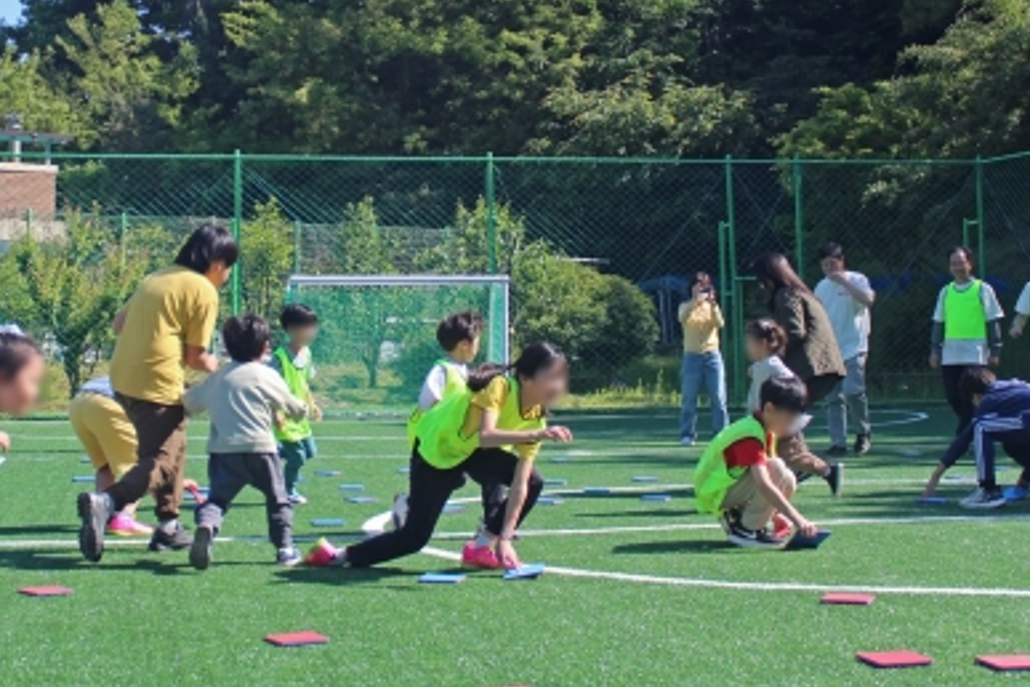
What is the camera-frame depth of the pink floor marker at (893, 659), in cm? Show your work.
Edge pixels: (857, 659), (931, 659)
True size across the view ≈ 24.3 cm
Size in pixels = 931 - 857 = 74 px
Focal length ≈ 1620 px
Depth = focal length * true size / size in pixels = 1620 * 24.3 / 74 = 532.0 cm
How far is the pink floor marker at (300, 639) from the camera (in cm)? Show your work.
Edge pixels: (265, 642), (328, 637)
True size across the view ≈ 22.3 cm
Size in pixels = sqrt((328 - 265)^2 + (642 - 637)^2) = 63 px
Depth = focal length * true size / size in pixels = 1620 * 22.3 / 63 = 573.4 cm
